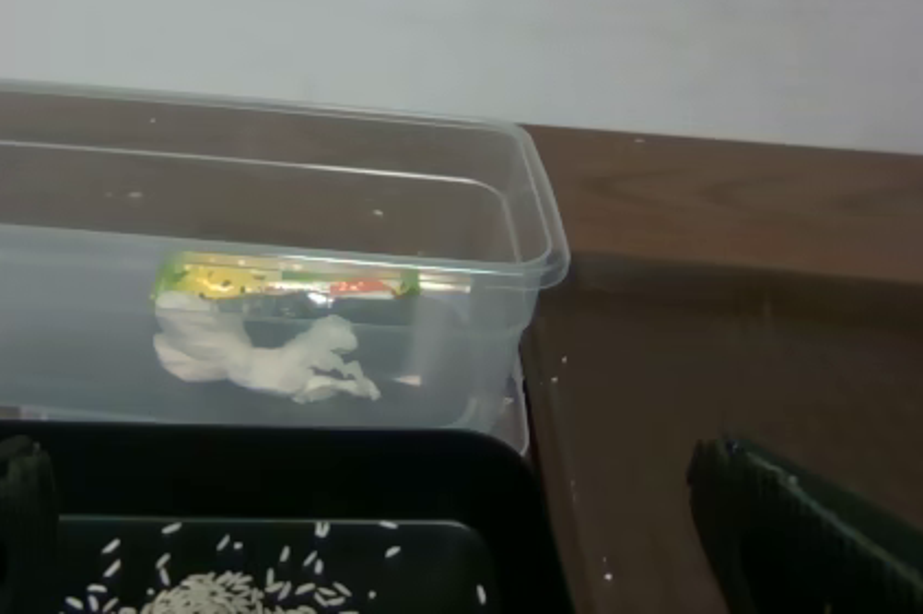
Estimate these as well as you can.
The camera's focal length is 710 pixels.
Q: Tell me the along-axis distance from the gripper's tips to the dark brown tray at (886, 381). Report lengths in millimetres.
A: 218
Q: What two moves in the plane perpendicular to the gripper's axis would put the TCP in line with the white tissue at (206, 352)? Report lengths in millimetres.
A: left by 65, down by 100
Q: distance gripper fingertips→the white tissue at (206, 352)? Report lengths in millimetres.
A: 201
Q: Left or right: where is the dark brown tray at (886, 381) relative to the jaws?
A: right
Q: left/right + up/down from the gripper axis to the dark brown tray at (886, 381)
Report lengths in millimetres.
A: right by 265, down by 160
